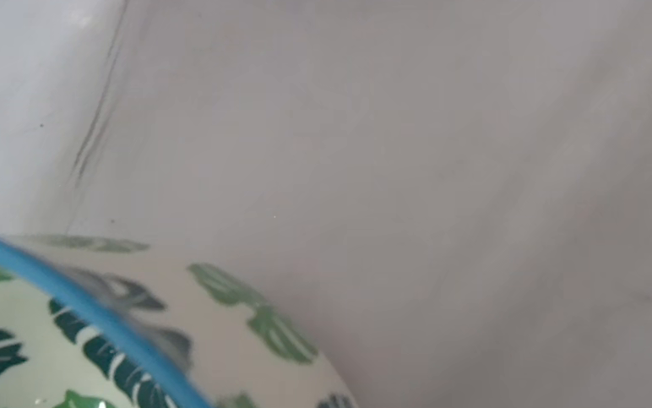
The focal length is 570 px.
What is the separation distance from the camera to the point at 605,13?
0.093 metres

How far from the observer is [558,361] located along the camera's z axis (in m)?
0.100

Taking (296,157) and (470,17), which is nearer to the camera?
(470,17)

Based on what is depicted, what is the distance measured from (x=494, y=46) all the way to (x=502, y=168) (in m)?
0.021

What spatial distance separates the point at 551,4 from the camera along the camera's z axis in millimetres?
98

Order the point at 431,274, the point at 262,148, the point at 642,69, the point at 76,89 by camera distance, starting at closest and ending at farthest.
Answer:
the point at 642,69 → the point at 431,274 → the point at 262,148 → the point at 76,89

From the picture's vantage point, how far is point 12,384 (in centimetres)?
13.0

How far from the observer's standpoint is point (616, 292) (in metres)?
0.094

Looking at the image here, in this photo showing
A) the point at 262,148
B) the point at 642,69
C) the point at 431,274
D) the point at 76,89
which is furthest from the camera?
the point at 76,89

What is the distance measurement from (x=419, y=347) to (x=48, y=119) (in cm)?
12.6

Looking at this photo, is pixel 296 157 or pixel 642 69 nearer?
pixel 642 69

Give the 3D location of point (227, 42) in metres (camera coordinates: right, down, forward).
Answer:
(-0.023, -0.036, 0.138)

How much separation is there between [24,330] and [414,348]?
0.269 ft

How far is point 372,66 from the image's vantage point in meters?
0.117

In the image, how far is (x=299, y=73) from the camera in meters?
0.127

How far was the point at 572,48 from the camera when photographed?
96mm

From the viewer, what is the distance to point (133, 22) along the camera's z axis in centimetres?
15.4

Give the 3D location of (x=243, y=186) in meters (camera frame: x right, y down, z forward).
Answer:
(-0.019, -0.004, 0.137)

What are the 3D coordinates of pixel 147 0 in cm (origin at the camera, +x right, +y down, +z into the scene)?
(-4.5, -4.9, 15.1)

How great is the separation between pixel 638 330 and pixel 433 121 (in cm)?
5.1

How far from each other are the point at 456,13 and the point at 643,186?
4.5 centimetres

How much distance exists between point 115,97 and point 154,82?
0.58 inches

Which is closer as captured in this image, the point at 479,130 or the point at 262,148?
the point at 479,130
